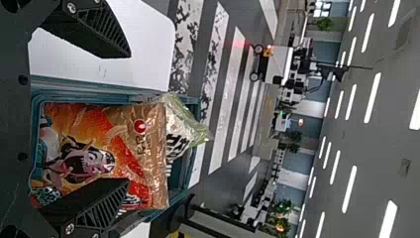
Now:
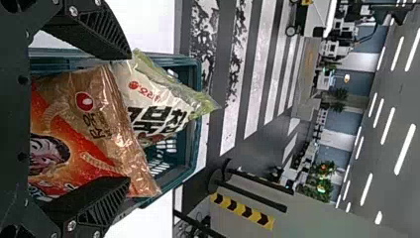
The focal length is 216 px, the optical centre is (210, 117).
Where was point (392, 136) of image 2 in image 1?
[339, 176]
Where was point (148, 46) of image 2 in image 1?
[150, 83]
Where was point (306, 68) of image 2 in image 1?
[266, 111]
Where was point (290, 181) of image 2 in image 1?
[251, 220]
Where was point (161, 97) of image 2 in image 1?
[177, 127]
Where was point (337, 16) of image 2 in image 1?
[292, 68]
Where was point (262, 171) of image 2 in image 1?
[224, 208]
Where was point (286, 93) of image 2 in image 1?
[249, 132]
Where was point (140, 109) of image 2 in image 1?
hidden
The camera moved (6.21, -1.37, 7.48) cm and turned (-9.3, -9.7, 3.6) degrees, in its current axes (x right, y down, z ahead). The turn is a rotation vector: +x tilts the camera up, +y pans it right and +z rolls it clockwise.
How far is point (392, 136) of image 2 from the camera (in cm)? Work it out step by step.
Same point in image 1: (339, 176)
Lens distortion: small
Corrected for the turn = (339, 176) rotated by (9.3, 9.7, -3.6) degrees = (393, 135)
Disparity in x = 393 − 392 = 1 px, too small to triangulate
Estimated depth ≈ 608.9 cm
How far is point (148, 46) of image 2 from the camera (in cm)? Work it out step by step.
Same point in image 1: (150, 83)
Lens distortion: small
Corrected for the turn = (150, 83) rotated by (9.3, 9.7, -3.6) degrees = (183, 50)
Disparity in x = 183 − 148 = 35 px
Pixels from centre = 183 − 210 = -27 px
Depth = (focal length × move right − pixels from centre × move ahead) ÷ disparity = (216 × 6.21 − (-27) × 7.48) ÷ 35 = (1341.36 − (-201.96)) ÷ 35 = 1543.32 ÷ 35 = 44.1 cm
